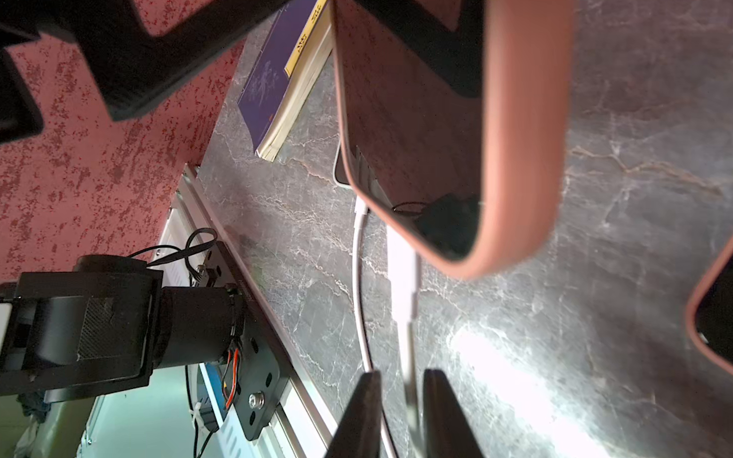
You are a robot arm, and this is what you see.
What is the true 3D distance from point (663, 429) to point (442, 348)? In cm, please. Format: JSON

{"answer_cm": 10}

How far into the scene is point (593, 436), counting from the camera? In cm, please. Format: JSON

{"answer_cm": 13}

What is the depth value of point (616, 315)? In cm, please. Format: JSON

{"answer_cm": 13}

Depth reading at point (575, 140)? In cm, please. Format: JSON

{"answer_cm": 15}

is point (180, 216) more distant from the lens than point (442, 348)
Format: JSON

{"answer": true}

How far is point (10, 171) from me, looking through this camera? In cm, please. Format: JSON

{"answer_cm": 46}

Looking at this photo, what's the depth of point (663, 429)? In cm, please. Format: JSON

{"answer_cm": 12}

